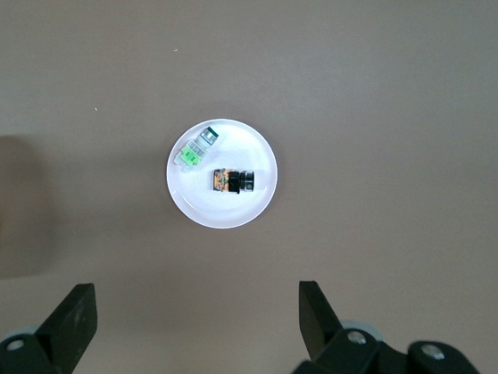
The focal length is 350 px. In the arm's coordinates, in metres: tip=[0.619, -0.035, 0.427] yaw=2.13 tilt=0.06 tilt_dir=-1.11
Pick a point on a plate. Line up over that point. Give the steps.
Plate: at (240, 148)
Where the gripper would land: (225, 171)
Gap right in the image ≈ 0.026 m
Gap up in the image ≈ 0.037 m
Image right, in the arm's axes = (cos(yaw), sin(yaw)) = (cos(2.13), sin(2.13)) = (-0.531, 0.848)
Image up, in the arm's axes = (-sin(yaw), cos(yaw)) = (-0.848, -0.531)
Move = gap right × image right + gap up × image up = 0.026 × (-0.531, 0.848) + 0.037 × (-0.848, -0.531) = (-0.045, 0.002) m
Goal = tip + move = (0.619, -0.035) + (-0.045, 0.002) = (0.574, -0.033) m
Length of the move = √((-0.045)² + 0.002²) = 0.045 m
Lined up before the move (within 0.02 m)? 0.045 ≥ 0.02, so no
